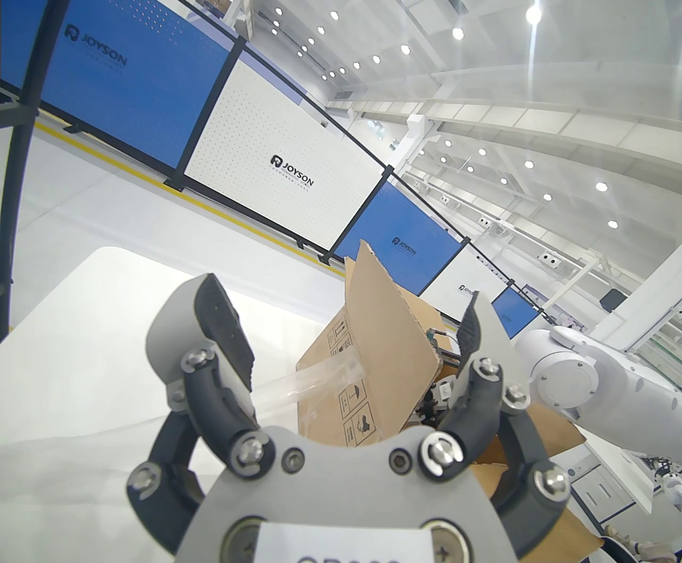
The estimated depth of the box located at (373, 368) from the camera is 0.28 metres.
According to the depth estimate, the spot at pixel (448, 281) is 3.47 metres from the camera.
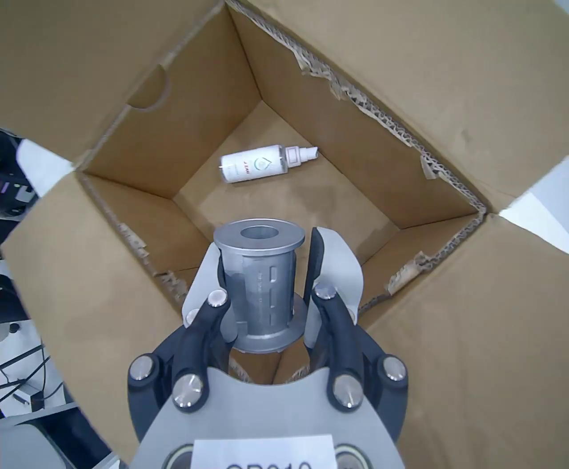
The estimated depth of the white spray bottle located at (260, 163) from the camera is 0.30 metres.
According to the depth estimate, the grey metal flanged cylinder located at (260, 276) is 0.10 metres from the camera.
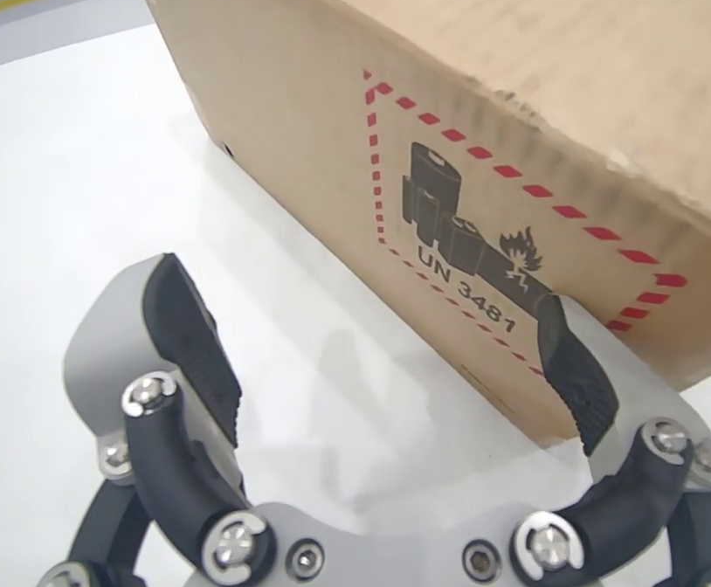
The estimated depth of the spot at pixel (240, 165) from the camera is 0.29 metres.
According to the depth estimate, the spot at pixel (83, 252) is 0.27 metres from the camera.
